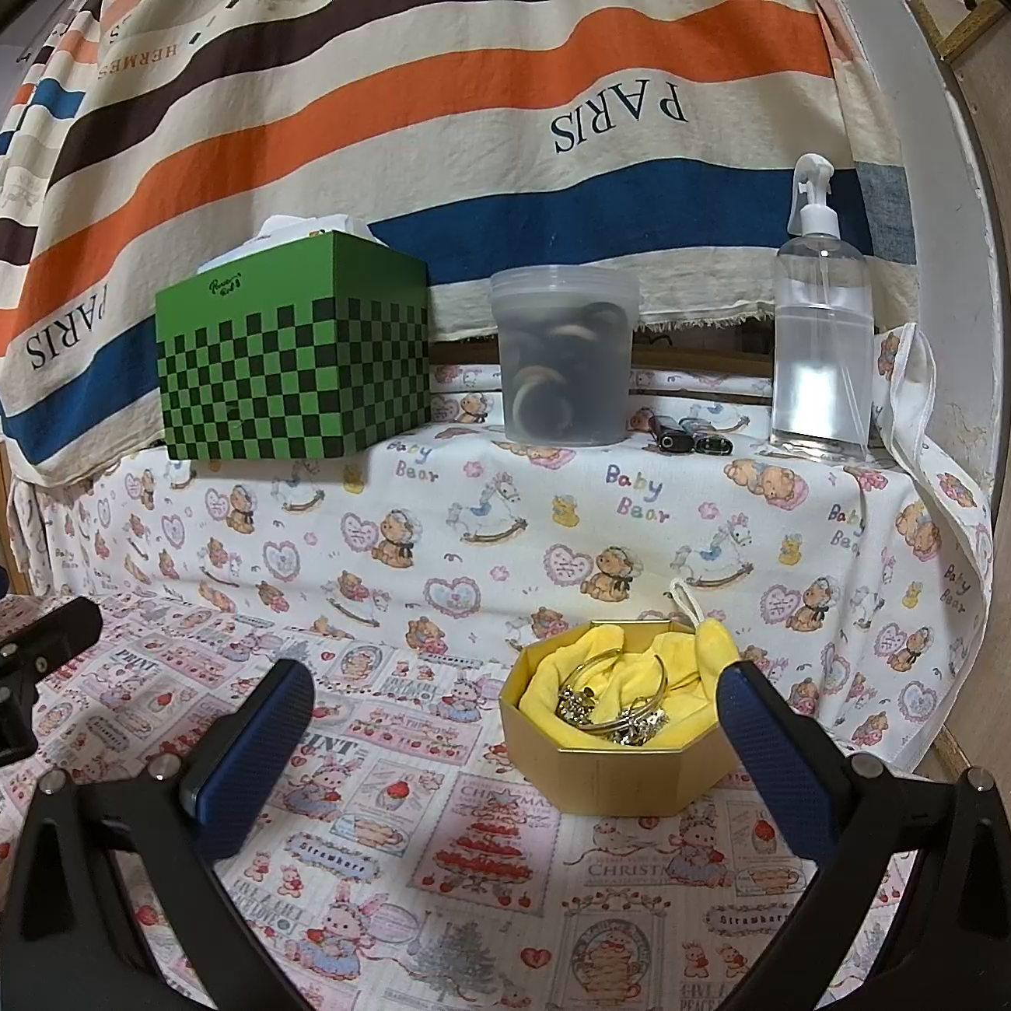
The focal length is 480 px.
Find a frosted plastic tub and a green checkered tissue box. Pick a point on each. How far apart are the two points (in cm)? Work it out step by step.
Frosted plastic tub: pixel (565, 321), depth ~ 24.9 cm
Green checkered tissue box: pixel (288, 352), depth ~ 24.2 cm
Gap across the image ~ 16.1 cm
Depth gap = 24.9 - 24.2 = 0.7 cm
Total distance = sqrt(gap across the image**2 + depth gap**2) = sqrt(16.1**2 + 0.7**2) = 16.1 cm
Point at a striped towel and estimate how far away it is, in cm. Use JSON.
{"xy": [491, 134], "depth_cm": 27.0}
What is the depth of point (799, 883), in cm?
12.9
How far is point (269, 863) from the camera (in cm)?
14.4
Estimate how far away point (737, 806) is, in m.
0.177
